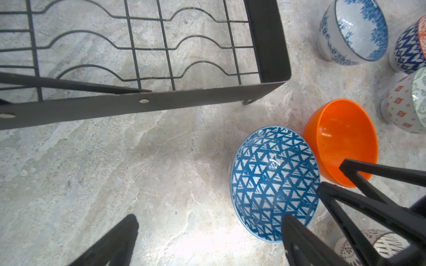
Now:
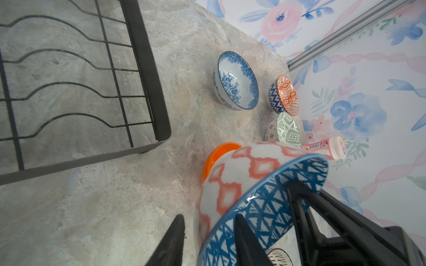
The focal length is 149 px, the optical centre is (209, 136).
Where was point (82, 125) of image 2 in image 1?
[203, 75]
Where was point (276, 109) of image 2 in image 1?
[408, 67]
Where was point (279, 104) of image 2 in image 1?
[416, 58]
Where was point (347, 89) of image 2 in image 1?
out of view
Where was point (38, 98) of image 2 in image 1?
[177, 52]
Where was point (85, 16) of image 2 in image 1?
out of view
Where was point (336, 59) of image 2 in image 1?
out of view
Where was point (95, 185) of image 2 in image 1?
[211, 125]
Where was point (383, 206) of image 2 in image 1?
out of view
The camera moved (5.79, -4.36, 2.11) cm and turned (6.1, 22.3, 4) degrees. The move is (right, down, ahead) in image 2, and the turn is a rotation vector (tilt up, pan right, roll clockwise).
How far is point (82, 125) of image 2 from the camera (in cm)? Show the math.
Same point in image 1: (203, 75)
Lens distortion: small
Corrected for the turn = (203, 75) rotated by (-6.1, -22.3, -4) degrees = (138, 91)
Shift in x = 138 - 82 = 56 px
Pixels from centre = 138 - 209 = -71 px
Depth = (focal length * move right - pixels from centre * move ahead) / shift = (149 * 5.79 - (-71) * 2.11) / 56 = (862.71 - (-149.81)) / 56 = 1012.52 / 56 = 18.1 cm
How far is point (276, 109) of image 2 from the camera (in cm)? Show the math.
Same point in image 1: (408, 67)
Lens distortion: small
Corrected for the turn = (408, 67) rotated by (-6.1, -22.3, -4) degrees = (292, 95)
Shift in x = 292 - 276 = 16 px
Pixels from centre = 292 - 209 = 83 px
Depth = (focal length * move right - pixels from centre * move ahead) / shift = (149 * 5.79 - 83 * 2.11) / 16 = (862.71 - 175.13) / 16 = 687.58 / 16 = 43.0 cm
